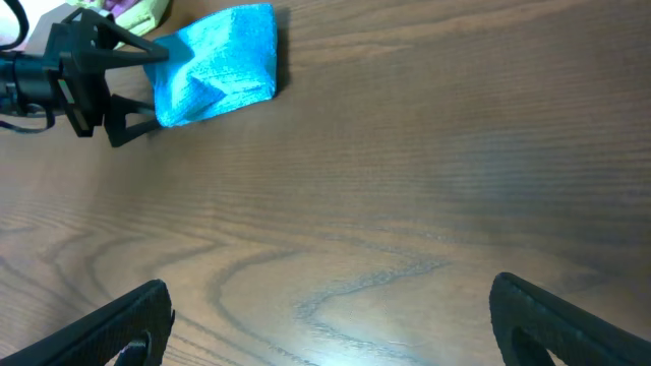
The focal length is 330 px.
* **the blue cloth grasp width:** 10 cm
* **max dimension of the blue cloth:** 15 cm
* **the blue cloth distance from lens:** 32 cm
